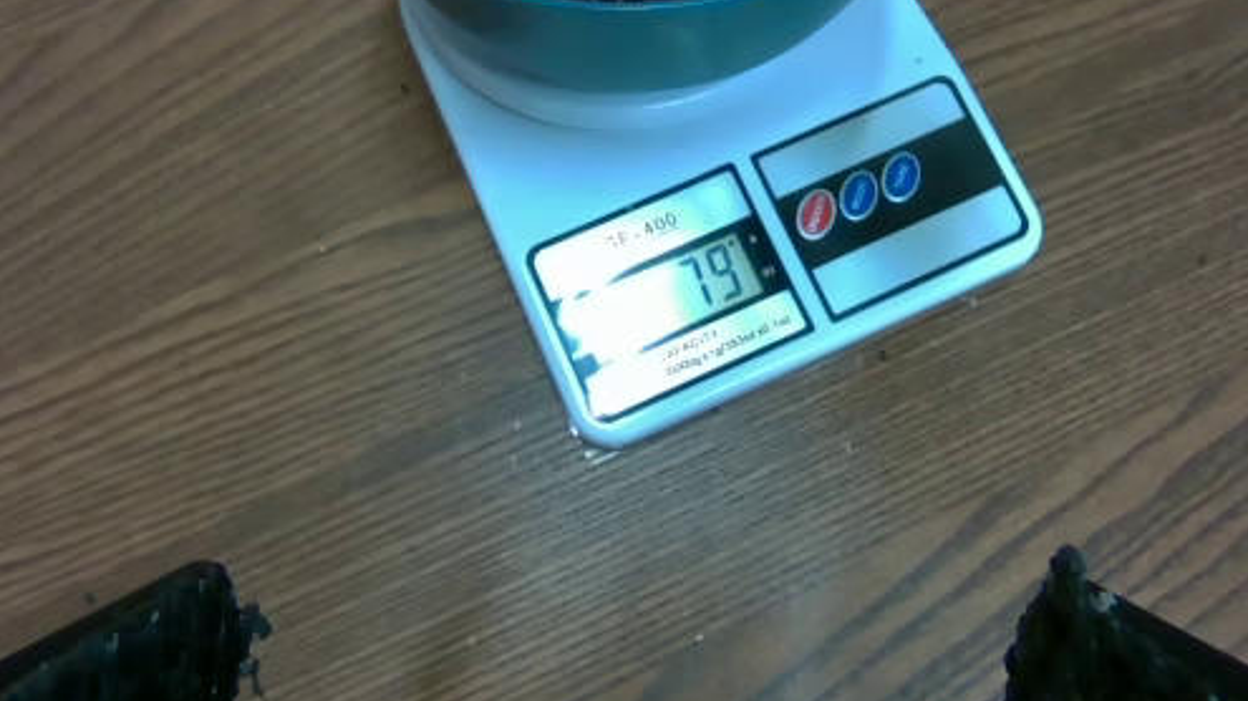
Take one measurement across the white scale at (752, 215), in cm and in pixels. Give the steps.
Real span ≈ 15.0 cm
Opposite edges: (489, 225), (934, 32)
Span in pixels = √((934 − 489)² + (225 − 32)²) = 485 px
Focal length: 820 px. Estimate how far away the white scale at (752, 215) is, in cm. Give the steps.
Depth = focal length × real span ÷ span in pixels = 820 × 15.0 ÷ 485 = 25.4 cm
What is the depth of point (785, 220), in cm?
24.2
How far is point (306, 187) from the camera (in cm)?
26.9
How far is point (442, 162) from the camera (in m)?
0.27
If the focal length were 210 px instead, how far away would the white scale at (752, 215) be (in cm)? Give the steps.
Depth = focal length × real span ÷ span in pixels = 210 × 15.0 ÷ 485 = 6.5 cm
